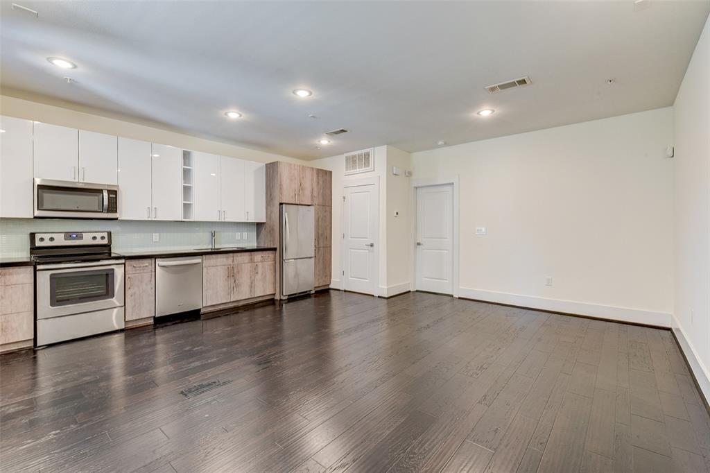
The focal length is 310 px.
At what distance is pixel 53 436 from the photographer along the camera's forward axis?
6.08 ft

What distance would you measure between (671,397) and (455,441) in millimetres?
1841

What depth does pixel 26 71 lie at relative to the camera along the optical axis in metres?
3.04

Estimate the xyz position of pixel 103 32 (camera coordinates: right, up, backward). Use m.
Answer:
(-1.96, 1.59, -2.43)

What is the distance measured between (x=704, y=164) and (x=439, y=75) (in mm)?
2237

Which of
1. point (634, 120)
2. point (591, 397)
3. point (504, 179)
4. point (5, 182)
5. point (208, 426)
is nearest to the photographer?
point (208, 426)

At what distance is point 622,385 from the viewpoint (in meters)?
2.51

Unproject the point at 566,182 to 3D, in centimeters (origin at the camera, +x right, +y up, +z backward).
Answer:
(309, 79, -457)

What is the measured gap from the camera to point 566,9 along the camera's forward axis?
215 centimetres

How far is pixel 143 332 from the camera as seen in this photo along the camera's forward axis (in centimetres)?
378

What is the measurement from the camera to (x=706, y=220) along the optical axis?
236 centimetres

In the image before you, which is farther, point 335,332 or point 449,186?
point 449,186

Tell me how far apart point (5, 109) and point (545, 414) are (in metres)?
6.09

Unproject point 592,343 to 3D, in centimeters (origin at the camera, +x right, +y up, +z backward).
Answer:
(260, -117, -342)

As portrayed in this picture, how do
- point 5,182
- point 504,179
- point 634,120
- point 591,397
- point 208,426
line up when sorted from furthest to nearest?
point 504,179 → point 634,120 → point 5,182 → point 591,397 → point 208,426

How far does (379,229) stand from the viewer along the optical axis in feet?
19.1

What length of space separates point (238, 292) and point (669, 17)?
556 cm

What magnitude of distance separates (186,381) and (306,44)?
2.93 m

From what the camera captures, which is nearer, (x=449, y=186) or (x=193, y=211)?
(x=193, y=211)

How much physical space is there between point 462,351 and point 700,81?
301 centimetres

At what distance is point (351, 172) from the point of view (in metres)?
6.21

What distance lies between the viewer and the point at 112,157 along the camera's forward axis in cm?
397

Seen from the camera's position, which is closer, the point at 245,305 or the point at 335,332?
the point at 335,332
